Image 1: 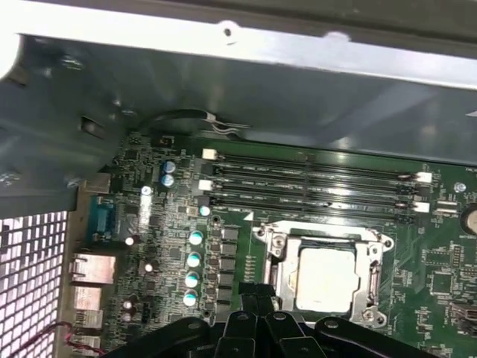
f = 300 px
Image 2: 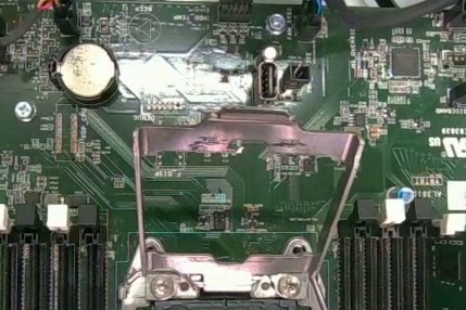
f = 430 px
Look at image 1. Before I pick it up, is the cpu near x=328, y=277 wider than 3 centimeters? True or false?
True.
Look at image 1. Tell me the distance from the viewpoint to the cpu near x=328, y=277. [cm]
20.6
